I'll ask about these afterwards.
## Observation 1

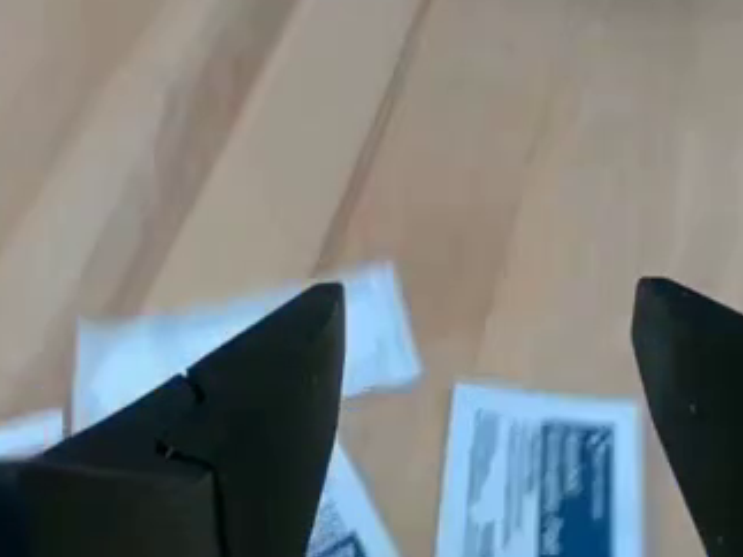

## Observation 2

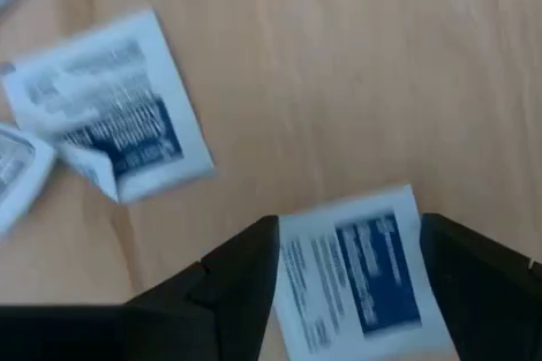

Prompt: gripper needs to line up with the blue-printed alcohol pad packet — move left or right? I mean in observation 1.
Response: Right.

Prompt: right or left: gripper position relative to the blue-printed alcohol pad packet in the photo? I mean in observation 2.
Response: Right.

